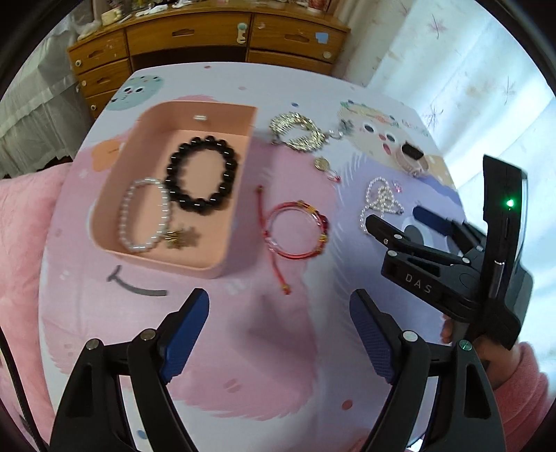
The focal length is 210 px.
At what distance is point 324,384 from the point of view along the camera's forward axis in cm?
16.3

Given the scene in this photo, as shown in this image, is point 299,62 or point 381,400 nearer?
point 381,400

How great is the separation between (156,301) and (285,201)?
6.27 inches

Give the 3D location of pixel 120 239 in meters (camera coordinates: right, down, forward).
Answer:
(-0.151, 0.003, 0.167)

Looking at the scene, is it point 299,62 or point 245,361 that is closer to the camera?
point 245,361

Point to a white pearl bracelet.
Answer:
[144,215]

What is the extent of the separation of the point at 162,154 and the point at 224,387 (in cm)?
25.0

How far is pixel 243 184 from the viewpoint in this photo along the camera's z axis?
8.55 inches

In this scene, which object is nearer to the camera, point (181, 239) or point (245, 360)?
point (245, 360)

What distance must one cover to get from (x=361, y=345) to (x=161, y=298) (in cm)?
19.5

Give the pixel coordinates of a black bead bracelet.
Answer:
(201, 174)

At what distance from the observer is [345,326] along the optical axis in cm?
18.6

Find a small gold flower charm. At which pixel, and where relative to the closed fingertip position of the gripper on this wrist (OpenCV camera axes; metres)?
[182,237], offset (-0.087, -0.033, 0.054)

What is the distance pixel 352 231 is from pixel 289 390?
0.174 metres

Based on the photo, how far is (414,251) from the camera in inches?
5.22

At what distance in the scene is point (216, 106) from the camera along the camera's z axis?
0.196 metres

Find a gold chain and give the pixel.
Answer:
(299, 133)

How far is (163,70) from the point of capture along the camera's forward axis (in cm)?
27.8

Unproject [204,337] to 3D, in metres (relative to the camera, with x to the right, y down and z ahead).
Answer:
(-0.062, 0.087, 0.161)

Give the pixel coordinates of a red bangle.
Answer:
(295,229)

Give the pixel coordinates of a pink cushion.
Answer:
(24, 208)

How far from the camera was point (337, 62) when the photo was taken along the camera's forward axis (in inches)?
23.77

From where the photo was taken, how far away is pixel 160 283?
0.554ft
